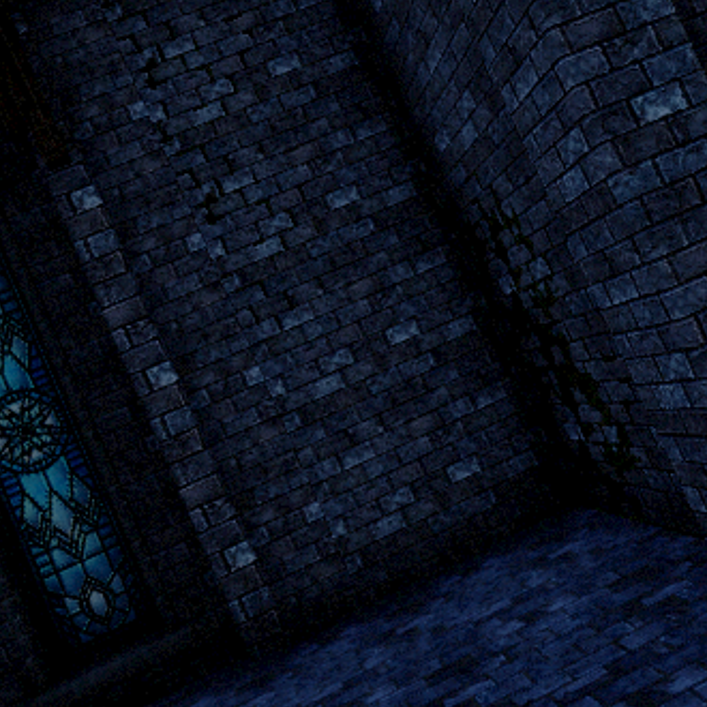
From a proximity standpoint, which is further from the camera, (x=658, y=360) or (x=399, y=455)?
(x=399, y=455)

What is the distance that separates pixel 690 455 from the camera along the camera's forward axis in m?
4.55

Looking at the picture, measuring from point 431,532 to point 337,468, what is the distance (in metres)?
1.17

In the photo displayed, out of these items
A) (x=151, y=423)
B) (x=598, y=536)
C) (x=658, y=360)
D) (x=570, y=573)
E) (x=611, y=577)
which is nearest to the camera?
(x=658, y=360)

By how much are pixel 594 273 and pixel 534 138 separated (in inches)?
39.1

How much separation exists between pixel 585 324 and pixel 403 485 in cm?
250

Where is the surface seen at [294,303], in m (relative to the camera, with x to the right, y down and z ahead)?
(-0.63, -0.52, 7.07)

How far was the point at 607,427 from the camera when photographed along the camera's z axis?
6079 mm

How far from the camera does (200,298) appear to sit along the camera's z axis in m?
6.92

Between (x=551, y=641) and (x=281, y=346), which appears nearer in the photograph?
(x=551, y=641)

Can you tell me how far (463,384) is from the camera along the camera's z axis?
7.25m

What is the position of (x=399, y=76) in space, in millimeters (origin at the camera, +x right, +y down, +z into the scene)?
(450, -2847, 7109)

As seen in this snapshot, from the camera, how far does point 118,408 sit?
6.90 metres

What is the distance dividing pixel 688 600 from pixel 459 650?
161cm

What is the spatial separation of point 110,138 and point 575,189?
15.6 ft

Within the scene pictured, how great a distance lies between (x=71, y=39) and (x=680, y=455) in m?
6.82

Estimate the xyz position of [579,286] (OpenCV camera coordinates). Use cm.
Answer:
(176, -53, 554)

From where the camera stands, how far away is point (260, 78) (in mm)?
7226

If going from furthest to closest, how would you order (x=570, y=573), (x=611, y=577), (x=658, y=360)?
(x=570, y=573) → (x=611, y=577) → (x=658, y=360)

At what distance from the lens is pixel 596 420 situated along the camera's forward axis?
20.4 ft

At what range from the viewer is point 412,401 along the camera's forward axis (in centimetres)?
716

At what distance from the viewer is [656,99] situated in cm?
418
